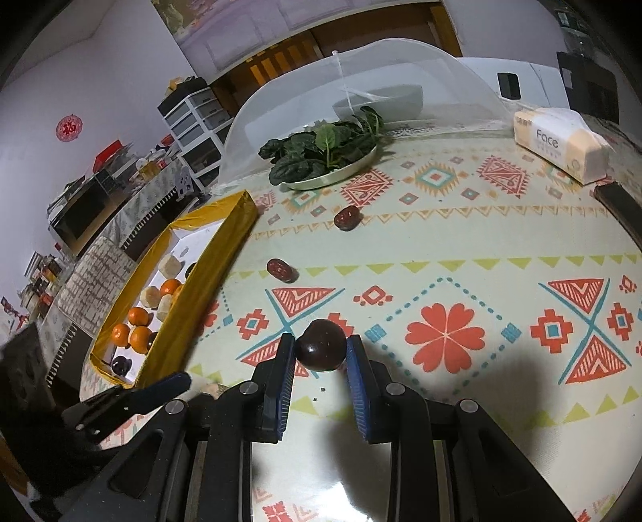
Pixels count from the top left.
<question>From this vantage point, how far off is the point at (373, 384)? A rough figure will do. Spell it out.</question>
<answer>eighty-one millimetres</answer>
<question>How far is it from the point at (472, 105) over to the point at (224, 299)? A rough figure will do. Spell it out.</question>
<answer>four hundred seventy-six millimetres</answer>
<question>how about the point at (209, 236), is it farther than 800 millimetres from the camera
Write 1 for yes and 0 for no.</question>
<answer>0</answer>
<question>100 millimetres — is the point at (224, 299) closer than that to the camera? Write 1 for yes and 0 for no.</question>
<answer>0</answer>
